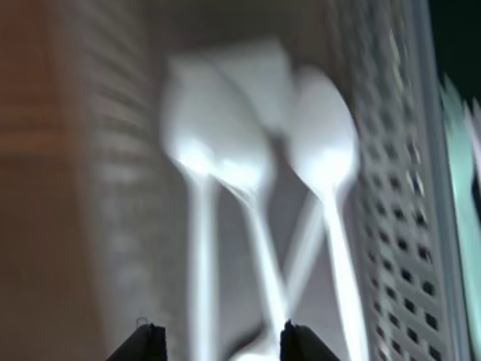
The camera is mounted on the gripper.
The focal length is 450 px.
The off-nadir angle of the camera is 2°.
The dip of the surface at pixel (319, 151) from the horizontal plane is 27°.
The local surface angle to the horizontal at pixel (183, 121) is 1°.
